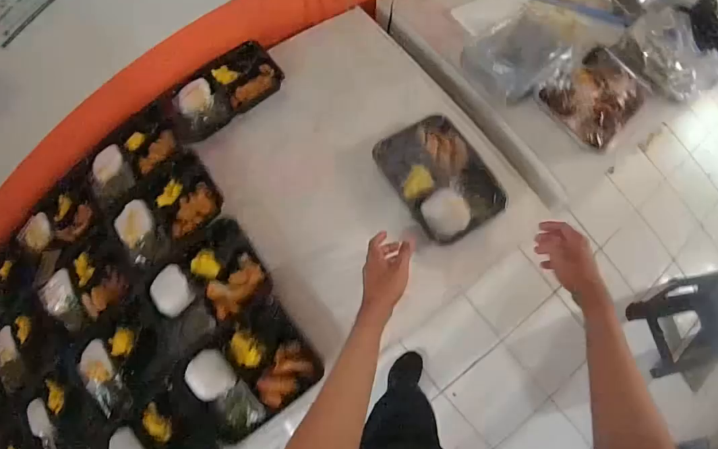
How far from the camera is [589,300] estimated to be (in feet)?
1.473

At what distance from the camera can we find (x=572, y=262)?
48.1cm

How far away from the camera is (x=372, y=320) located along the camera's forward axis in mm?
537

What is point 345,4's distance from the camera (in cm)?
99.7

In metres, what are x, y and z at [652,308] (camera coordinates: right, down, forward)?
(1.233, 0.358, 1.419)

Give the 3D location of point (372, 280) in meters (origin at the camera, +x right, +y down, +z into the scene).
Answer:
(0.018, 0.079, 0.587)

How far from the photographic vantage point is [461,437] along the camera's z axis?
1.376 m

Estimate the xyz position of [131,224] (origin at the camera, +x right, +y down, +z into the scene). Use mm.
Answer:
(-454, -5, 734)

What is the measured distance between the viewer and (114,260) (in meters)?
0.720

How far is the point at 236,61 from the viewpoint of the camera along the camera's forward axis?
0.854 meters

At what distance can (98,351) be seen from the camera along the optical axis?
0.661 metres

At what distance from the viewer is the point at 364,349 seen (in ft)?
1.696
